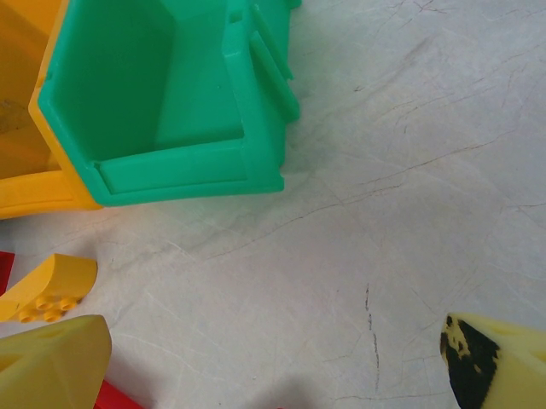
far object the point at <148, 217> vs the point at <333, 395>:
the point at <148, 217>
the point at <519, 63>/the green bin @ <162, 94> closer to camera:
the point at <519, 63>
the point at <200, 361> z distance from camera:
18.1 centimeters
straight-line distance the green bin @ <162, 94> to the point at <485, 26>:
20.9 centimeters
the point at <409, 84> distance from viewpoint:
18.0 centimeters
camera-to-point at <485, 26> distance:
17.3 centimeters
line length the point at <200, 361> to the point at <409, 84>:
18.8 centimeters
